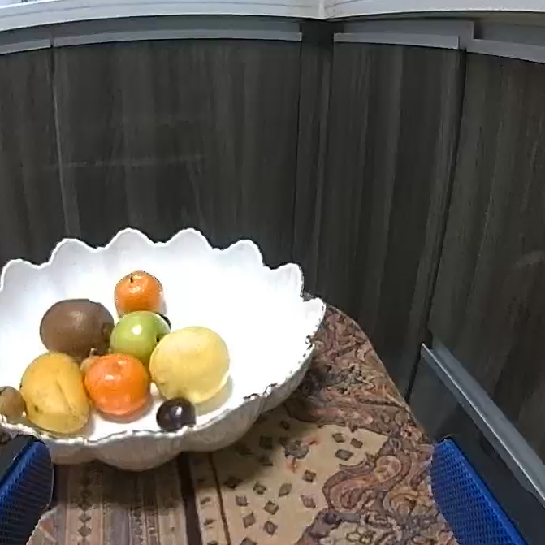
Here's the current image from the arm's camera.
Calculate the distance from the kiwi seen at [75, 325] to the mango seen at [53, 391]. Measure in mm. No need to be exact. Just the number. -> 69
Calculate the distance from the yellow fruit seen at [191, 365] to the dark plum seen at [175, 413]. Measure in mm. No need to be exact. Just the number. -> 34
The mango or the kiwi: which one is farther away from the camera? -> kiwi
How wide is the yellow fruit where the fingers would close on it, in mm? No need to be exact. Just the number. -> 56
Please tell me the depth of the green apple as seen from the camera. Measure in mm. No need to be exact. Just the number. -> 369
